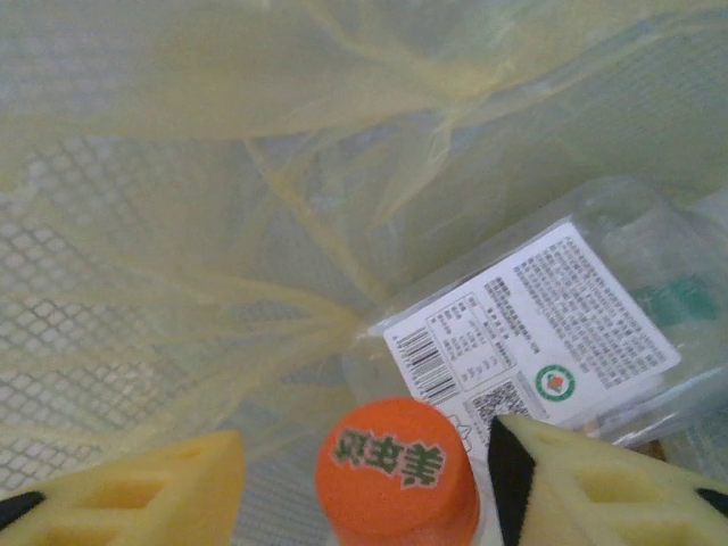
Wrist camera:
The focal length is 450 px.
From where this photo was taken, how far away is the orange-capped bottle?
Answer: 3.5 inches
